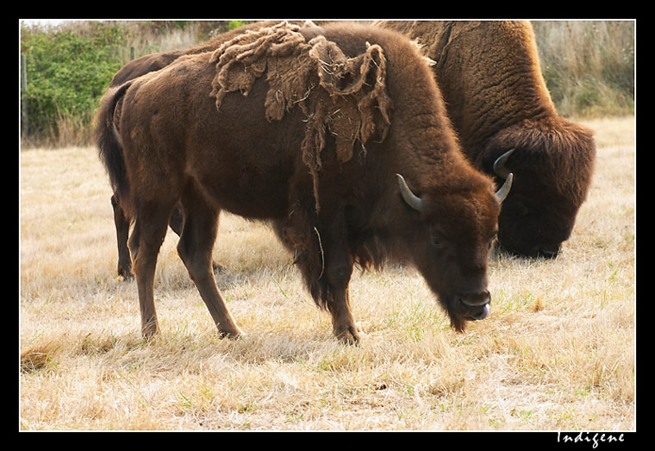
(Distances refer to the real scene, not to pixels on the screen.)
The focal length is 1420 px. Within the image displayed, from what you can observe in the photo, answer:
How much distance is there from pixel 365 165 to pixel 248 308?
9.15 ft

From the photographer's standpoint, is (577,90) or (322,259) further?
(577,90)

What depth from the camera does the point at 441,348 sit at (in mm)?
8445

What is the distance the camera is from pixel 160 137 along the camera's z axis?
9.52m

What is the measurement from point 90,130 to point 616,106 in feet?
40.7

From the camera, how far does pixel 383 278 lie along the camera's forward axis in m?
12.5

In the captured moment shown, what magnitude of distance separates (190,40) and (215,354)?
2827cm

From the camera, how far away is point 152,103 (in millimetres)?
9656

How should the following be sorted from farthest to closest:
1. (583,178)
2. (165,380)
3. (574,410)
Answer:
(583,178) → (165,380) → (574,410)

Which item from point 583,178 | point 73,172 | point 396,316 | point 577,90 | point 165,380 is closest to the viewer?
point 165,380

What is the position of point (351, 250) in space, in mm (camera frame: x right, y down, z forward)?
(153, 162, 9195)

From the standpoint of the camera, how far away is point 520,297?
10.5m

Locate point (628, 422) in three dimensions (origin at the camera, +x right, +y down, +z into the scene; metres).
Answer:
(1.40, 0.92, 6.62)

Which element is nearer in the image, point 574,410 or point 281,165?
point 574,410

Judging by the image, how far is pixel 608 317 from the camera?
940cm

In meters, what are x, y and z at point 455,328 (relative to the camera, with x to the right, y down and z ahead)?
(0.79, 0.63, 8.73)

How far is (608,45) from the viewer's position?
35000 millimetres

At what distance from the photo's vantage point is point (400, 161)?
8.70 metres

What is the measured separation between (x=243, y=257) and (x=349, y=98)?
19.8 feet

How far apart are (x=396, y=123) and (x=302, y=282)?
4.08 ft

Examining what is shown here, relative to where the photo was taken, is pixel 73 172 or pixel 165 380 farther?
pixel 73 172

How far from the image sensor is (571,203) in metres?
12.8

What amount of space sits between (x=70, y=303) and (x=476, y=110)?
4.35m
